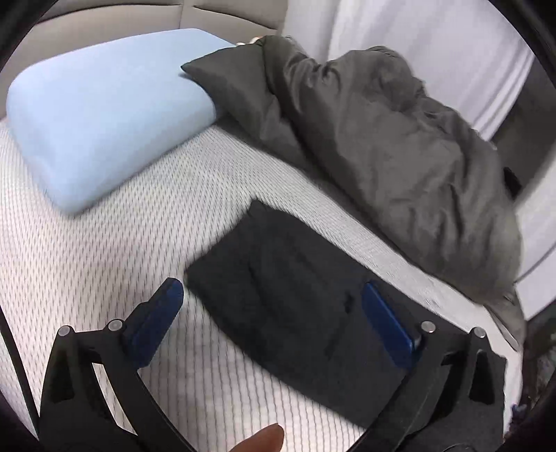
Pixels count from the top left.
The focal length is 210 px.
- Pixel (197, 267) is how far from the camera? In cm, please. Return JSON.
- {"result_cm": 23}
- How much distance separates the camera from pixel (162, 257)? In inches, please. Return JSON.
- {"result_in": 9}
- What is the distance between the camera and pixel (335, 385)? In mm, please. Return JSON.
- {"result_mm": 194}
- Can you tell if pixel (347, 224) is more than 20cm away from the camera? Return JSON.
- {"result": true}
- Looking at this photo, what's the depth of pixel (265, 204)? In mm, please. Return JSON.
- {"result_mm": 344}
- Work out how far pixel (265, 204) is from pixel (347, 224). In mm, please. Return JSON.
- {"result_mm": 164}
